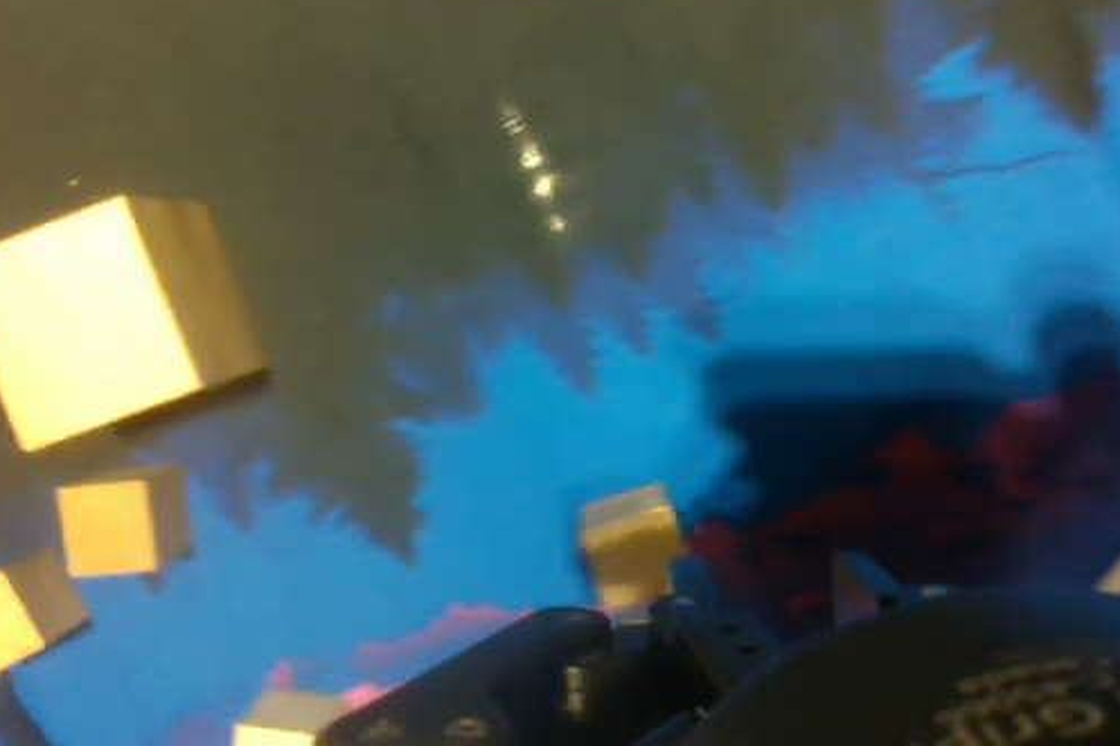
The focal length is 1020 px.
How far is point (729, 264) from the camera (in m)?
0.36
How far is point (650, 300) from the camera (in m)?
0.36
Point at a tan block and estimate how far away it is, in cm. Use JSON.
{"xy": [122, 510], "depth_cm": 33.3}
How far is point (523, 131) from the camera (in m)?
0.35
